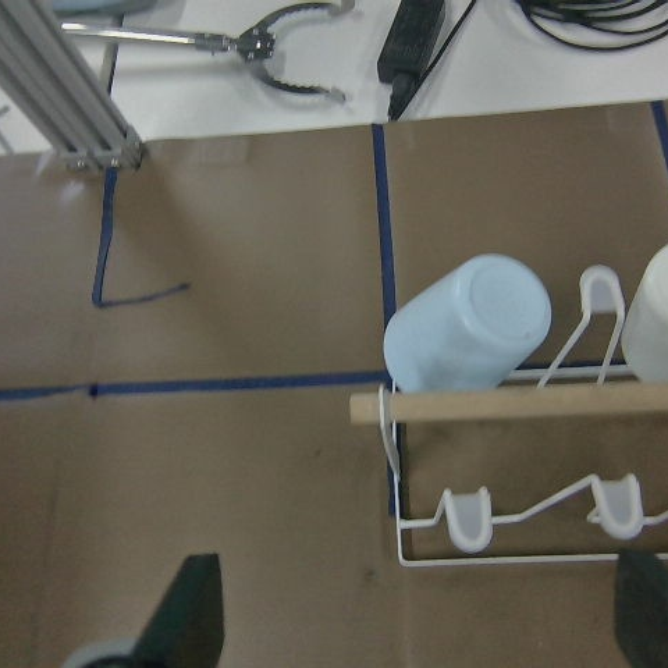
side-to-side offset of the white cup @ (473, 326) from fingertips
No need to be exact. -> 4 centimetres to the right
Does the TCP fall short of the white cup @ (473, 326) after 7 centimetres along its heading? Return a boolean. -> true
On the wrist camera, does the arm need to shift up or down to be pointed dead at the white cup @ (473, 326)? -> up
